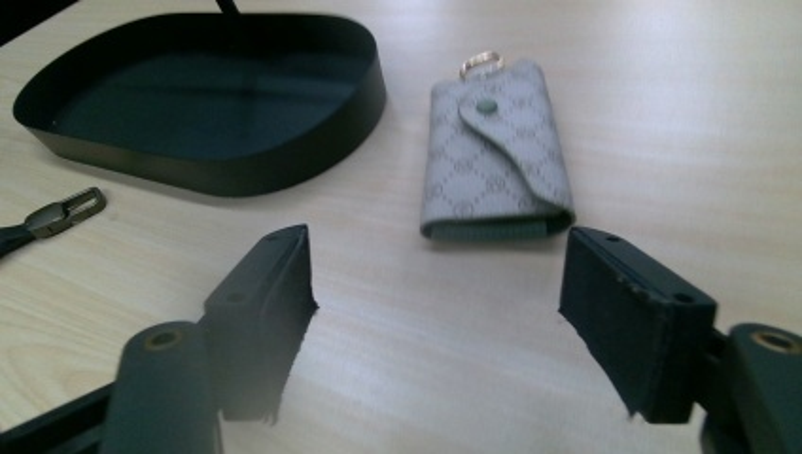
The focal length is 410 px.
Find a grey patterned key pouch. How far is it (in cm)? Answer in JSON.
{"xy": [496, 193], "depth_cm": 17.4}
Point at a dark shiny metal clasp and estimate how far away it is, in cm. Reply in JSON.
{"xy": [59, 214], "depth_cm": 24.2}
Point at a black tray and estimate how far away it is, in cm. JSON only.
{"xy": [216, 104], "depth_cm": 29.6}
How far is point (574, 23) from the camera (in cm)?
27.8
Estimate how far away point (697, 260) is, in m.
0.16
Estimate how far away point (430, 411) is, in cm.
14.6
